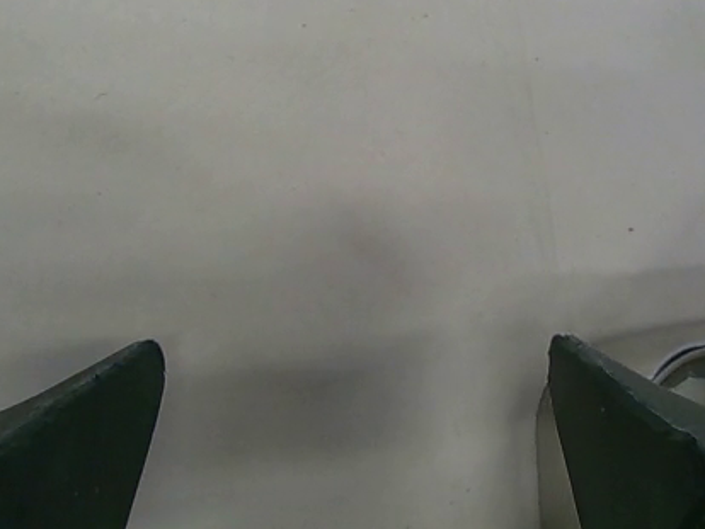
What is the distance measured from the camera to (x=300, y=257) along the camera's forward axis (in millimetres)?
177

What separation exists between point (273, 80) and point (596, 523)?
0.415 feet

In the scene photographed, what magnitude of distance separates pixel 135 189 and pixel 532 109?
116mm

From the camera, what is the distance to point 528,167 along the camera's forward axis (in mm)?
197

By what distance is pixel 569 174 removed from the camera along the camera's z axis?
0.664 feet

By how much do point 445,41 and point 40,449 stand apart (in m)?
0.146

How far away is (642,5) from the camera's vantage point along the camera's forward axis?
8.24 inches

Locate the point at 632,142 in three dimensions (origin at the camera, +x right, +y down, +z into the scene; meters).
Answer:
(0.091, -0.040, 0.210)

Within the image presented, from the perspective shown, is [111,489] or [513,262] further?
[513,262]

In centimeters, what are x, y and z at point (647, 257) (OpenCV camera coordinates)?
(9.8, -0.2, 21.3)

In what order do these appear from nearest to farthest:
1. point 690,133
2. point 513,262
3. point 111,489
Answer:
1. point 111,489
2. point 513,262
3. point 690,133

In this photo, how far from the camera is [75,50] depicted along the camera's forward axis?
0.517 ft

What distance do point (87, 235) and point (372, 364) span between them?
0.080m

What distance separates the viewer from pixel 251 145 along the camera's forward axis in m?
0.171

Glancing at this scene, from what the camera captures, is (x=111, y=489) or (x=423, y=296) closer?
(x=111, y=489)

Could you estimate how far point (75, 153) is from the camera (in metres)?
0.159

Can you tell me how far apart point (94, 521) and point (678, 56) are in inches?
8.48

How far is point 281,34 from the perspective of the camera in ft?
0.566

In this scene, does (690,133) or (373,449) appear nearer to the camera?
(373,449)

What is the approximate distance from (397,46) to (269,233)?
0.208ft

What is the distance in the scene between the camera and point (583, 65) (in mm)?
203

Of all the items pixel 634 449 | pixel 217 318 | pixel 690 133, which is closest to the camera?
pixel 634 449

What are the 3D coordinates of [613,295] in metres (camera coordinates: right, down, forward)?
(0.084, 0.010, 0.209)
